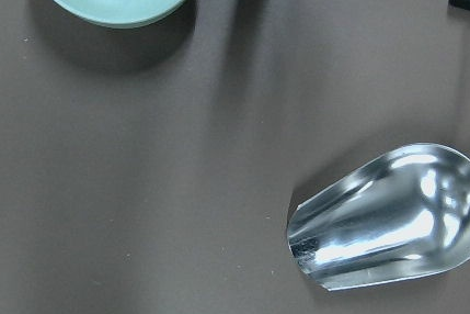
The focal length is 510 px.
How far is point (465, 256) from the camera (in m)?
0.38
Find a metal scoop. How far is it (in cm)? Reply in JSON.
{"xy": [409, 216], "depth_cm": 38.7}
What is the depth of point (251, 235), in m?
0.40
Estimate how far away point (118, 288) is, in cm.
39.4
